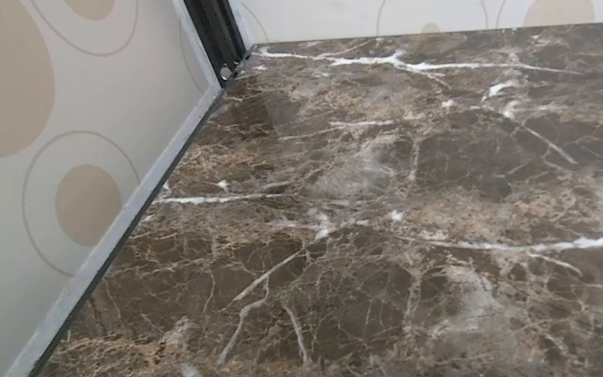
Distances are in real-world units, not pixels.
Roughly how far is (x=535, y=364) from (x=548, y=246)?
63 mm

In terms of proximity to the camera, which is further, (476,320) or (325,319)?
(325,319)

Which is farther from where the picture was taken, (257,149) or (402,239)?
(257,149)

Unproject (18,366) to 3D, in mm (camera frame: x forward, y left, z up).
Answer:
(304, 184, -112)

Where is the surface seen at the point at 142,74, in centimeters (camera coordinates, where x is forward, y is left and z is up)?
(41.5, 13.3, 8.9)

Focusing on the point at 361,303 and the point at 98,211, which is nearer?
the point at 361,303

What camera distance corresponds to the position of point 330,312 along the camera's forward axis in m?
0.212

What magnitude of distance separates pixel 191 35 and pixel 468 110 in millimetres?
298

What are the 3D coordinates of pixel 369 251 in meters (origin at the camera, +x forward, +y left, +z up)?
(0.232, -0.038, -0.033)

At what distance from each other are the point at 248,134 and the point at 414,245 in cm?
16.6

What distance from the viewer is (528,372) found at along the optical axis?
0.533 ft

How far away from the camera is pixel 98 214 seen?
36.9 centimetres

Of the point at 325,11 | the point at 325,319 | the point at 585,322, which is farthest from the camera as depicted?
the point at 325,11

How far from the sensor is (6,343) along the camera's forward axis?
0.300 m

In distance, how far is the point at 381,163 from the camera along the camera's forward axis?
0.916 feet

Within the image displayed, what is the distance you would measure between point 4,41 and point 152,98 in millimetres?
124

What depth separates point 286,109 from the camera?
35.4 centimetres

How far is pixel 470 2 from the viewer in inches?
15.47

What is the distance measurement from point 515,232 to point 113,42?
33.7 centimetres

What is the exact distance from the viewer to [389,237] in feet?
0.772

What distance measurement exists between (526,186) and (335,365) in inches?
5.62

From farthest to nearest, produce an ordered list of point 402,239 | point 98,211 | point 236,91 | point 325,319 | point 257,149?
point 236,91, point 98,211, point 257,149, point 402,239, point 325,319

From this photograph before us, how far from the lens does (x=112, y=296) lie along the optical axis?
10.35 inches
